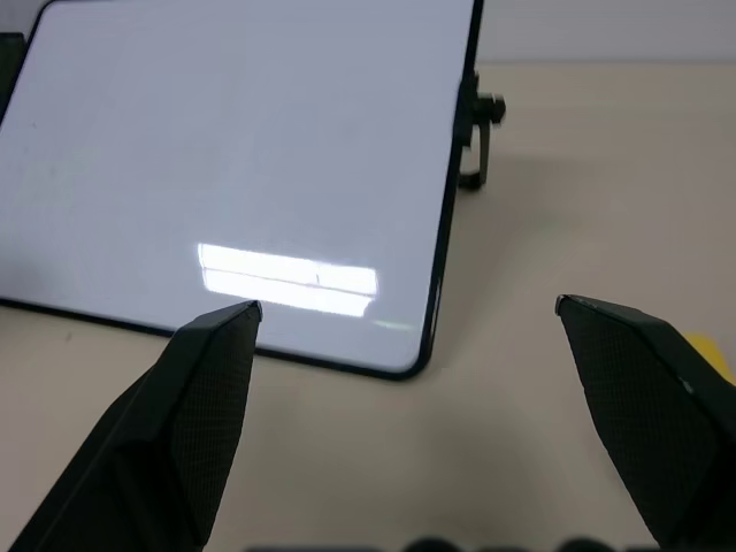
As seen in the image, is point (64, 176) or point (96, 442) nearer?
point (96, 442)

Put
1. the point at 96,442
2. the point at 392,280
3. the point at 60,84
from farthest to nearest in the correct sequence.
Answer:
the point at 60,84
the point at 392,280
the point at 96,442

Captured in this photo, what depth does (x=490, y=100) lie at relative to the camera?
22.2 centimetres

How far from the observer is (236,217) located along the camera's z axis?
22.7 centimetres

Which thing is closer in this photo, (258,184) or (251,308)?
(251,308)

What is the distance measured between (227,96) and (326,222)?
9.5cm

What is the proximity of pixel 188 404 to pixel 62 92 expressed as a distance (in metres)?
0.291

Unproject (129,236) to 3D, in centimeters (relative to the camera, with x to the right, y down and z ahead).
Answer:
(-12.2, -2.1, 23.7)

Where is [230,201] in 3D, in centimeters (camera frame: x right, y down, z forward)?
(-6.7, -3.7, 22.9)

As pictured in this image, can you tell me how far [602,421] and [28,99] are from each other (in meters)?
0.344

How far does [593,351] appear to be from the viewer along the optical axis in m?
0.089

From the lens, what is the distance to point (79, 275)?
238 millimetres

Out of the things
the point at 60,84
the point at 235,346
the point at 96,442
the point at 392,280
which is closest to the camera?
the point at 96,442

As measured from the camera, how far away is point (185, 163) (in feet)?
0.786

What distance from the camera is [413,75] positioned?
0.226 meters

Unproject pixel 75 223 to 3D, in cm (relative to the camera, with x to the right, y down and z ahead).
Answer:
(-15.7, -2.9, 24.6)

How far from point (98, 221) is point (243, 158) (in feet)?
0.288

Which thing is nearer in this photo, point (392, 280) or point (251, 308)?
point (251, 308)

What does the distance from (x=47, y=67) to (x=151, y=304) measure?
180 mm

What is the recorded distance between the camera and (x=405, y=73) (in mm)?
227

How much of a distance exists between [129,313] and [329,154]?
127mm

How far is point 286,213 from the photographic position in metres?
0.222

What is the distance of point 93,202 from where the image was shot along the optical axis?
0.247 m
